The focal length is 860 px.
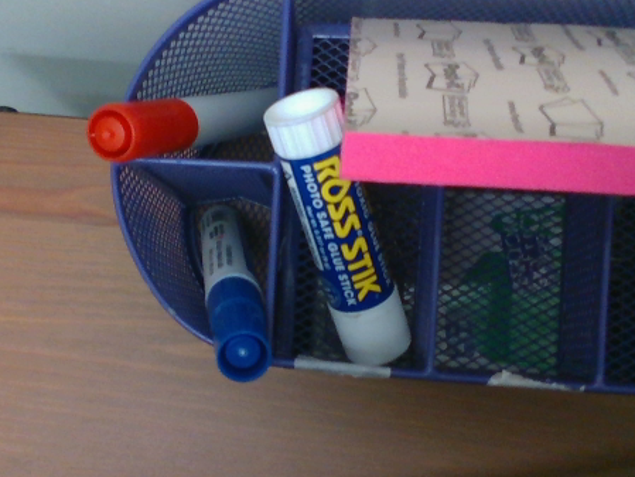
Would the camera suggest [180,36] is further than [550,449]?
No

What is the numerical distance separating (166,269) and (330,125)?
86mm

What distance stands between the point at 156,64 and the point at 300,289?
0.082 m

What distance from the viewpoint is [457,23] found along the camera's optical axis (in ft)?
0.848

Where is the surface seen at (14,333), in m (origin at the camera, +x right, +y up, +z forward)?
(-0.121, -0.038, 0.340)

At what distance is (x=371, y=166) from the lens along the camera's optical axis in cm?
18.7

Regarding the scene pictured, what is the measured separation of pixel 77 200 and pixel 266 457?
12.8cm

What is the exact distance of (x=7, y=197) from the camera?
1.128ft

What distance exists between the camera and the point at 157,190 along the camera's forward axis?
283 mm

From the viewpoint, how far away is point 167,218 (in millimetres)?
295

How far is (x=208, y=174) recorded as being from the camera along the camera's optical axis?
10.04 inches

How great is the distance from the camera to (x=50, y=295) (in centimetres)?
34.1

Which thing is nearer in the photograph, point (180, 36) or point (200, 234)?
point (180, 36)

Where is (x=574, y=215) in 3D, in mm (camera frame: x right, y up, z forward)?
(79, 7, 271)

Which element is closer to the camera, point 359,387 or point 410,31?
point 410,31

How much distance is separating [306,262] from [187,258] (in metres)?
0.054

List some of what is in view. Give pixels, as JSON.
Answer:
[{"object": "blue mesh organizer", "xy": [180, 266]}]

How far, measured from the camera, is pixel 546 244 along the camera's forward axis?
296 mm
